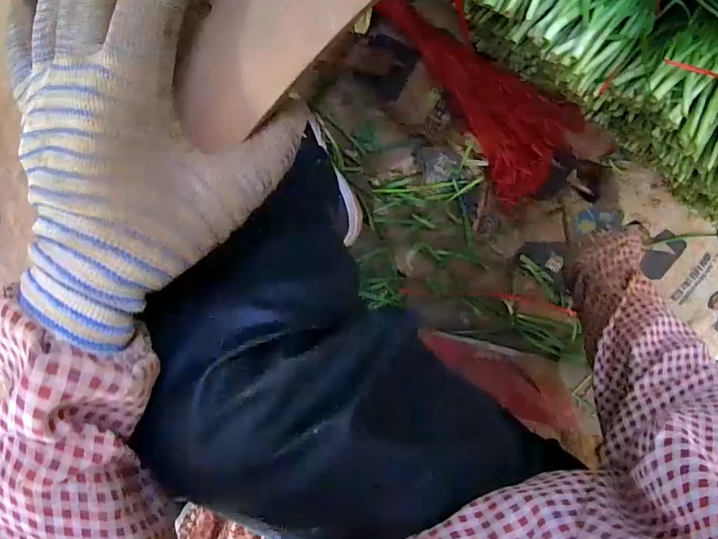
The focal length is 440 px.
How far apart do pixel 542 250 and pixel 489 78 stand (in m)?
0.253

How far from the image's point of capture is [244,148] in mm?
157

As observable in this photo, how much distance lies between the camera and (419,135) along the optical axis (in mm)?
537

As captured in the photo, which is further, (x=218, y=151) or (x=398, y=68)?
(x=398, y=68)

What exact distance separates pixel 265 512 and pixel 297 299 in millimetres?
115

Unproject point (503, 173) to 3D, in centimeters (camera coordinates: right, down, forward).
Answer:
(18.3, -12.4, 53.6)

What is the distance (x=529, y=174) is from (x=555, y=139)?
0.058 metres

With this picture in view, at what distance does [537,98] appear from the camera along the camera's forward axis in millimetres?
477

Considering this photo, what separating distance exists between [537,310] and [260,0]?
0.615 m

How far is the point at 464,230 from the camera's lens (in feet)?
1.916

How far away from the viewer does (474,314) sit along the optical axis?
67.3 centimetres

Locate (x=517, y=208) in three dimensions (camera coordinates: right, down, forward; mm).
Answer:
(210, -82, 559)

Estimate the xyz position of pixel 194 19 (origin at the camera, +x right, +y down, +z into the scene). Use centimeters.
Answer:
(-6.4, -9.1, 13.7)

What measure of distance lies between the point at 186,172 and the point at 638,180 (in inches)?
23.65

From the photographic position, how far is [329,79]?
20.32 inches

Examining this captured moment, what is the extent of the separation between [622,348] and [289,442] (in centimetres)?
29.1

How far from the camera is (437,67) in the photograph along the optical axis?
48.2 centimetres

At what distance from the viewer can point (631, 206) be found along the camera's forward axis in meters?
0.542

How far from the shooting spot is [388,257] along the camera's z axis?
0.633 metres
